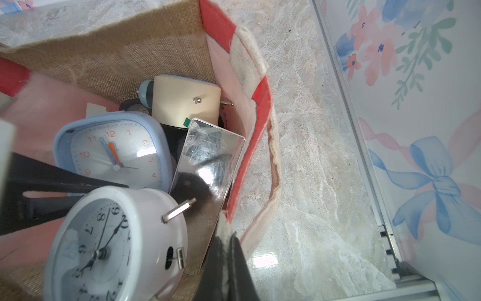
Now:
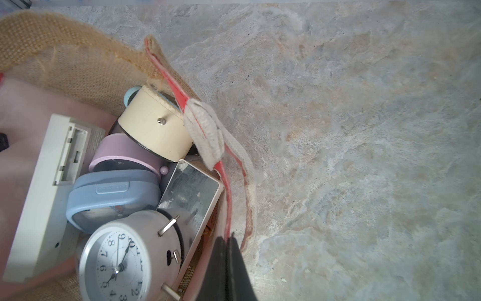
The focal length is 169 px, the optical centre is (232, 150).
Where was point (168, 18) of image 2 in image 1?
[39, 23]
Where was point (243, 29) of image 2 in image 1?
[110, 18]
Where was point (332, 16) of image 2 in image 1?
out of view
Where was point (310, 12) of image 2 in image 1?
out of view
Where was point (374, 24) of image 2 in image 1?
out of view
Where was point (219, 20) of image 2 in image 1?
[88, 15]
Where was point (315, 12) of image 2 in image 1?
out of view
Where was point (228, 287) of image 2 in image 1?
on the gripper
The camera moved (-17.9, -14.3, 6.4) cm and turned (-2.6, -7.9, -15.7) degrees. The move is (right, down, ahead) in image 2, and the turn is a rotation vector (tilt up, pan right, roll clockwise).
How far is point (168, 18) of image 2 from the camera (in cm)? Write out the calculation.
Same point in image 1: (39, 23)
Lens distortion: small, but non-square pixels can throw off triangulation
Depth by eye ≈ 41.3 cm
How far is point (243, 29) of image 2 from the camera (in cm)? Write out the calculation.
Same point in image 1: (110, 18)
Lens distortion: small, but non-square pixels can throw off triangulation
Depth by eye ≈ 38.3 cm
